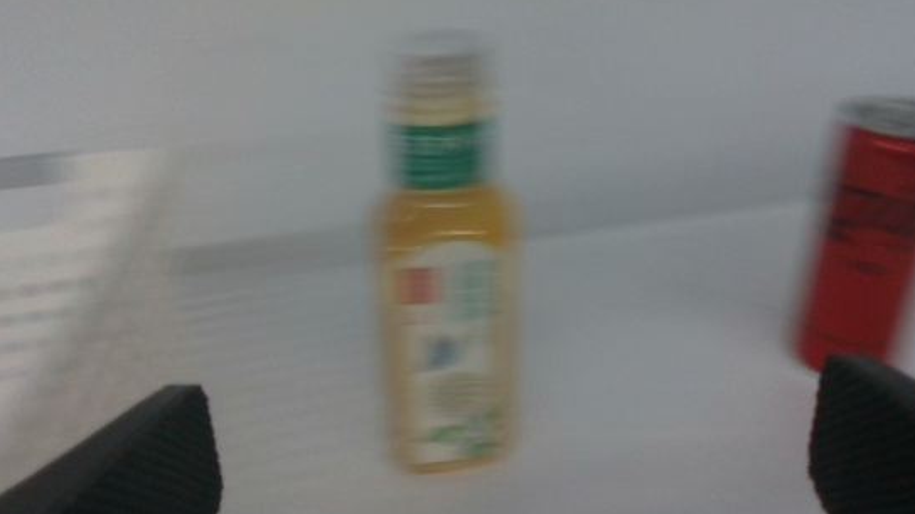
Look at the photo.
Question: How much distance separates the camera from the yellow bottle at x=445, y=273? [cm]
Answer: 31.0

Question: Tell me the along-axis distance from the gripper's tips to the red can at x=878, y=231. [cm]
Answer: 23.5

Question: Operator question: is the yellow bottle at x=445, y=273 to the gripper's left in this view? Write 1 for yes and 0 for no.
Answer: 1

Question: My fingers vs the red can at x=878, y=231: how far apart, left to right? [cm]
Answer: 18.3 right

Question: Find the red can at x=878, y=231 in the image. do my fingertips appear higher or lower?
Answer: lower

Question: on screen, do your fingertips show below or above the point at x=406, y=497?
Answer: above

